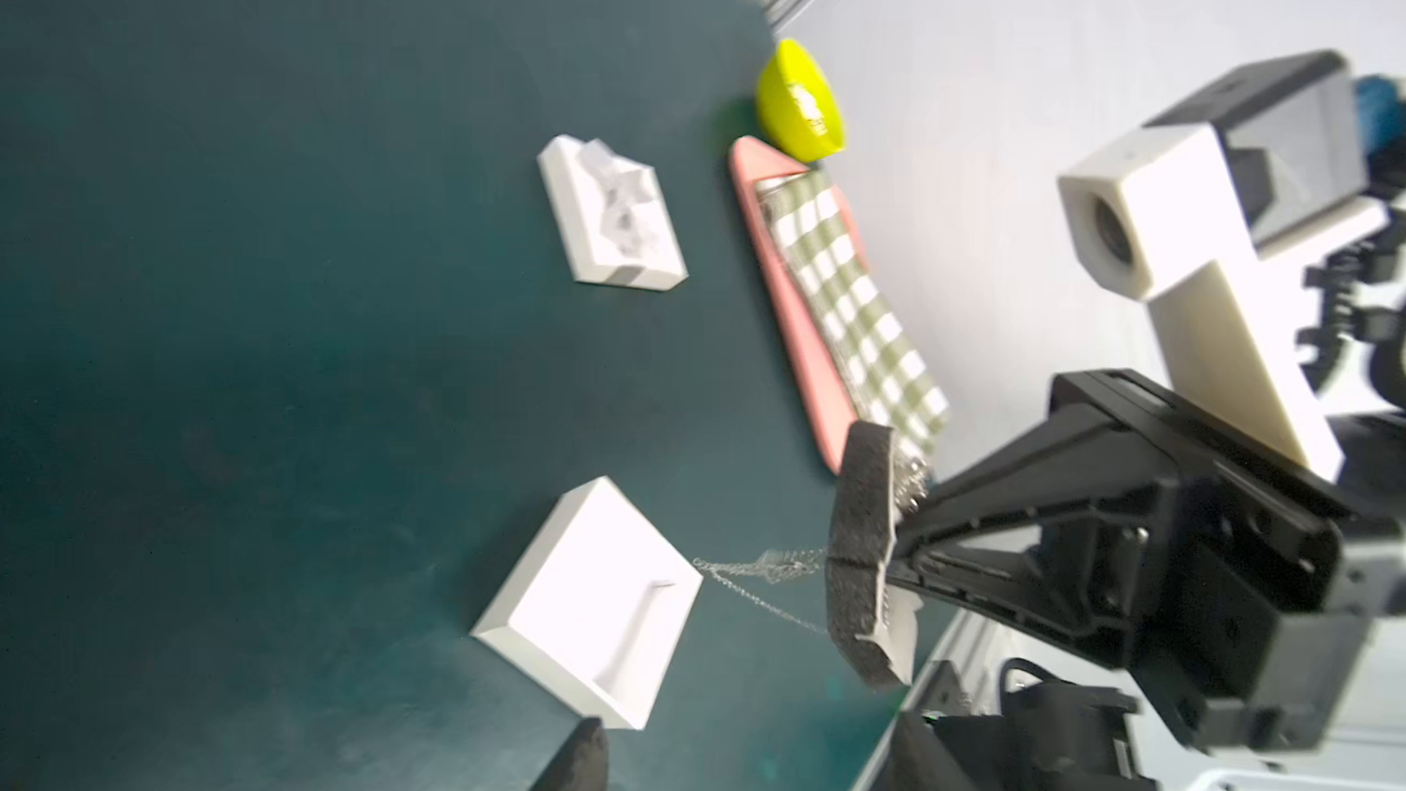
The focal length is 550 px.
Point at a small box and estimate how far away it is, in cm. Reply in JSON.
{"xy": [589, 610], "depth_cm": 24.2}
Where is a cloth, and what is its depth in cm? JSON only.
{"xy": [894, 395], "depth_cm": 58.8}
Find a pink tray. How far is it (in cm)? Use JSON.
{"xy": [758, 160], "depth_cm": 50.8}
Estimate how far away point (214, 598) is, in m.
0.160
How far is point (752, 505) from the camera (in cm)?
37.0
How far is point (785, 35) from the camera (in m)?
0.719
